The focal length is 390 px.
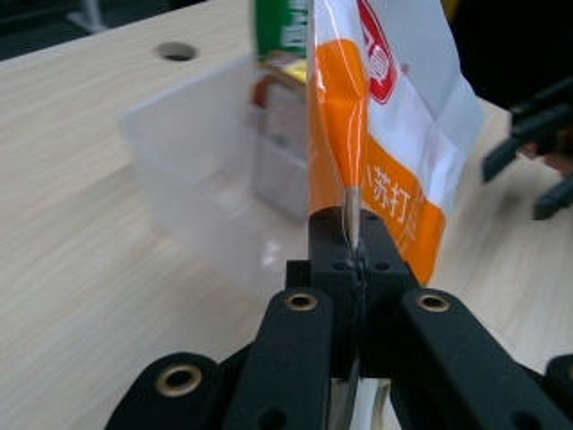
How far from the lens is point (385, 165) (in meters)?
0.145

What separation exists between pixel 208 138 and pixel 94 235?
0.116 meters

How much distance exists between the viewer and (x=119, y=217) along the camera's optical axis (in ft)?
1.004

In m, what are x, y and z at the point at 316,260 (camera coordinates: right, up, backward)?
(0.006, -0.010, -0.084)

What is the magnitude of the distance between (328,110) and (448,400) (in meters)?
0.064

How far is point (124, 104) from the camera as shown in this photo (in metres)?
0.399

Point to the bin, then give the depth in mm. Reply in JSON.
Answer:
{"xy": [197, 162], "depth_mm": 337}

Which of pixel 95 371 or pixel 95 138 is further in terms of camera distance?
pixel 95 138

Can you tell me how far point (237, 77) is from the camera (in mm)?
316

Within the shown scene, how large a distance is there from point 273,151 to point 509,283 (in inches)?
9.17

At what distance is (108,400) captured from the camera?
22.5 cm

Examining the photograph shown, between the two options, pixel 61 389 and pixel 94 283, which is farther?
pixel 94 283

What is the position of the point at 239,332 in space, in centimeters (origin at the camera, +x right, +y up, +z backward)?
(-3.1, -7.9, -26.2)

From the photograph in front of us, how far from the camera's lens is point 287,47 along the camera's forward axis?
0.300 metres

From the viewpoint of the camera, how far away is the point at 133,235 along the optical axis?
298 millimetres

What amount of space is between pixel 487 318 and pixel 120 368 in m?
0.267

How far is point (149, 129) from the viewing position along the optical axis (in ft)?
0.898

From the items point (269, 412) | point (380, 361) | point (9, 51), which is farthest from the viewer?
point (9, 51)
